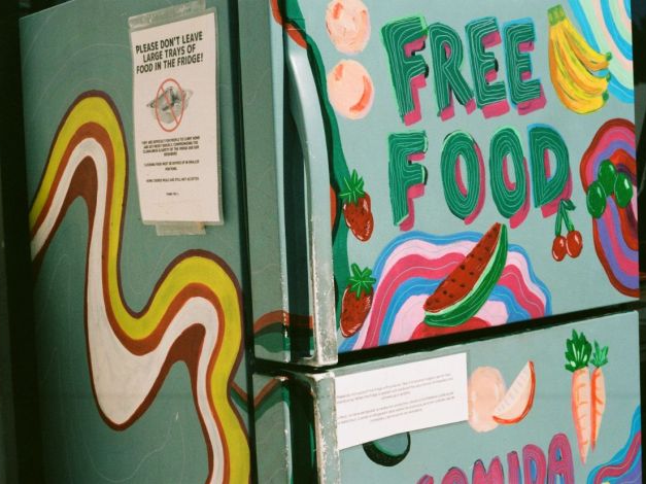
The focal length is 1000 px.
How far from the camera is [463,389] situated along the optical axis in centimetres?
236

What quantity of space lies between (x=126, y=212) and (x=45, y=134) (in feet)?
1.58

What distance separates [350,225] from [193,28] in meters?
0.57

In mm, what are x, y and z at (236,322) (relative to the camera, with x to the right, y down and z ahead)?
(-189, 177, 2190)

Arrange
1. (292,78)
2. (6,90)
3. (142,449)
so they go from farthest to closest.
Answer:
(6,90), (142,449), (292,78)

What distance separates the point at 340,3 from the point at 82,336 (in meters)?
1.15

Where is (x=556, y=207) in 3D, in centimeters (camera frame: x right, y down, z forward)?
(60, -9, 259)

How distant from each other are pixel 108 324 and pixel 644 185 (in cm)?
259

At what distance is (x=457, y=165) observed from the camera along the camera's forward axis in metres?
2.35

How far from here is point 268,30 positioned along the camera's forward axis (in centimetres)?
206

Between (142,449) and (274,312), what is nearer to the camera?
(274,312)

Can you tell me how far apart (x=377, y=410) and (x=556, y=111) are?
947 mm

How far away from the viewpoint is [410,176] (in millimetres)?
2263

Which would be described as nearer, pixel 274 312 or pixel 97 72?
pixel 274 312

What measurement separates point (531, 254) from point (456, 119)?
416 millimetres

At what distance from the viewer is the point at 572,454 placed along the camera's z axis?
2645 mm

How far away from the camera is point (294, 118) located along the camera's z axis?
2.07 meters

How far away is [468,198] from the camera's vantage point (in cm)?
238

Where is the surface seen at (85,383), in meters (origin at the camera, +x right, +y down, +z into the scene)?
(-0.64, 0.38, 2.68)

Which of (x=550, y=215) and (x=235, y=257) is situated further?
(x=550, y=215)

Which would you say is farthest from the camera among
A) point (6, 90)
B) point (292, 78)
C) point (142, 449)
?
point (6, 90)

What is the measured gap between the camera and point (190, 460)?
2.35m

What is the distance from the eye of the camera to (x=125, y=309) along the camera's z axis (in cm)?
251
